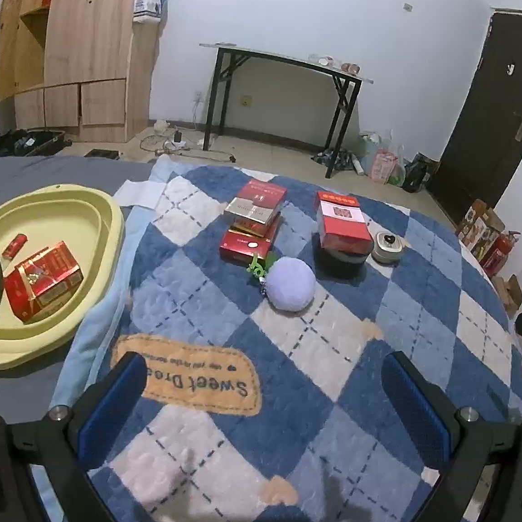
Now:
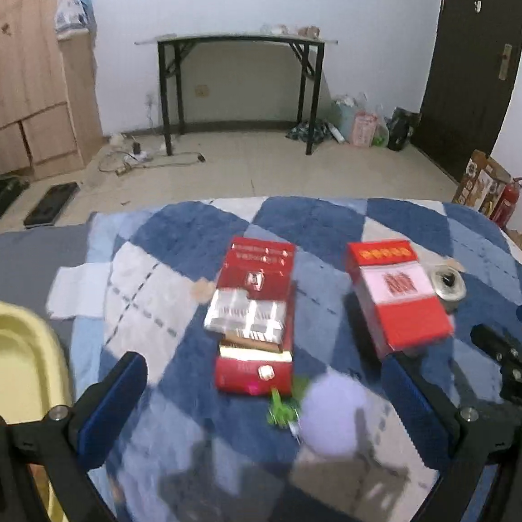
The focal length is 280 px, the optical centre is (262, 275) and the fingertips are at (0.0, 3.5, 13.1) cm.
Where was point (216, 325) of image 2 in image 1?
[229, 210]
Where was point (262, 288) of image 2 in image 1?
[262, 201]
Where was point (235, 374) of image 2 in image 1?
[234, 242]
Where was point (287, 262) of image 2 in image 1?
[279, 194]
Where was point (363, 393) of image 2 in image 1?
[311, 274]
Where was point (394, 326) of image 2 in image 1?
[331, 227]
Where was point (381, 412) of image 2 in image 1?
[323, 298]
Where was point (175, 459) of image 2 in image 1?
[178, 289]
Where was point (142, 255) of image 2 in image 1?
[188, 184]
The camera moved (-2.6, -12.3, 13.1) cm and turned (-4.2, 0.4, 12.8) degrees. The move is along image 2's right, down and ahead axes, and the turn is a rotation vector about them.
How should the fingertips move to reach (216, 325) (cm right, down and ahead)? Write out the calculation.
In image 1: (229, 210)
Lens distortion: small
Without the rotation = (229, 210) rotated by (4.2, -0.4, -12.8) degrees = (210, 197)
Disparity in y = 197 − 325 = -128 px
Pixels from centre = 197 − 275 = -78 px
Depth = (focal length × move down − pixels from centre × move ahead) / disparity = (280 × (-12.3) − (-78) × 13.1) / (-128) = (-3444 − (-1021.8)) / (-128) = -2422.2 / (-128) = 18.9 cm
Right of the camera ≈ -3.2 cm
Down from the camera ≈ 3.5 cm
Offset = (right, down, depth) − fingertips = (-3.2, 3.5, 18.9) − (0.0, 3.5, 13.1) = (-3.2, 0.0, 5.8) cm
Between the fingers? no
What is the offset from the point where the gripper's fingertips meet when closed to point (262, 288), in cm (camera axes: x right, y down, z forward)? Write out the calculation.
In image 1: (262, 201)
Lens distortion: small
Without the rotation = (262, 201) rotated by (4.2, -0.4, -12.8) degrees = (241, 181)
Disparity in y = 181 − 288 = -107 px
Pixels from centre = 181 − 275 = -94 px
Depth = (focal length × move down − pixels from centre × move ahead) / disparity = (280 × (-12.3) − (-94) × 13.1) / (-107) = (-3444 − (-1231.4)) / (-107) = -2212.6 / (-107) = 20.7 cm
Right of the camera = (x − centre x) × depth / focal length = (262 − 262) × 20.7 / 280 = 0.0 cm
Down from the camera = (y − centre y) × depth / focal length = (288 − 275) × 20.7 / 280 = 1.0 cm
Offset = (right, down, depth) − fingertips = (0.0, 1.0, 20.7) − (0.0, 3.5, 13.1) = (0.0, -2.5, 7.6) cm
Between the fingers? no
